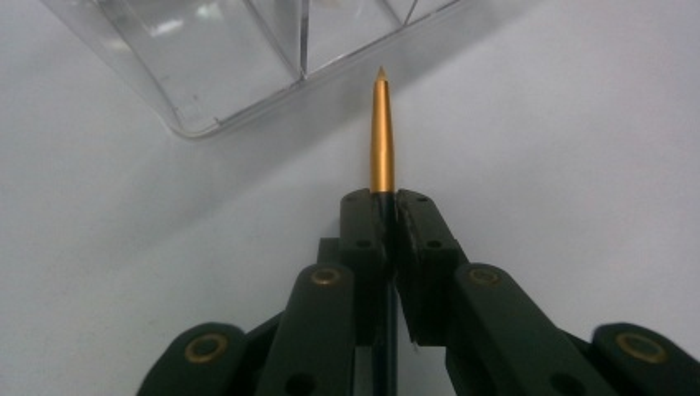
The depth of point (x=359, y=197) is four inches.
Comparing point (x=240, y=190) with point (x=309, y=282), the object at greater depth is point (x=240, y=190).
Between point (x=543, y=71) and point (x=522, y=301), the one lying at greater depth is point (x=543, y=71).
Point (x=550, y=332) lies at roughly two inches from the camera.
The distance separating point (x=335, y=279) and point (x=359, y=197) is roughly one inch.
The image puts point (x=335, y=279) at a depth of three inches.
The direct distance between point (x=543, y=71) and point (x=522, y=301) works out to four inches.
